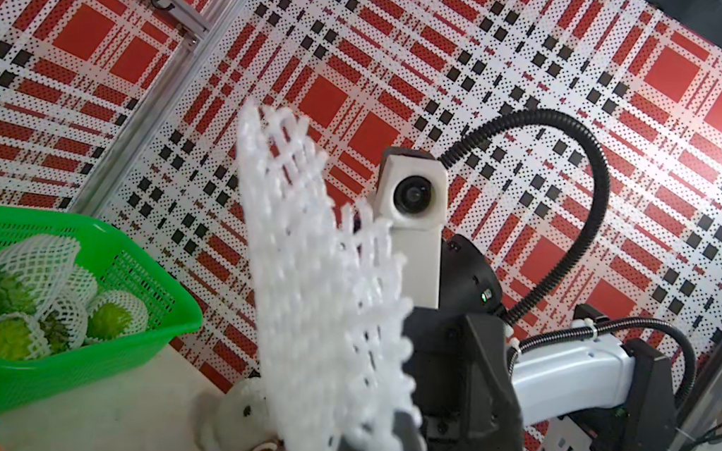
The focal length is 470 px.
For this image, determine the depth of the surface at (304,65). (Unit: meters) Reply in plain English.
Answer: The surface at (304,65) lies at roughly 0.855 meters from the camera.
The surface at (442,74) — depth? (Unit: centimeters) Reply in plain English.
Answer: The surface at (442,74) sits 82.2 centimeters from the camera.
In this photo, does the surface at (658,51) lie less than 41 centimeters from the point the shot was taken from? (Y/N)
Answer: N
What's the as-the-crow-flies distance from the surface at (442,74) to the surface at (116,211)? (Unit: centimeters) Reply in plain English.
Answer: The direct distance between the surface at (442,74) and the surface at (116,211) works out to 65.3 centimeters.
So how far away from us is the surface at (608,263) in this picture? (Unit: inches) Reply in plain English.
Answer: The distance from the camera to the surface at (608,263) is 31.5 inches.
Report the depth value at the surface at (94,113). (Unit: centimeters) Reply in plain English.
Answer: In this image, the depth of the surface at (94,113) is roughly 79.0 centimeters.
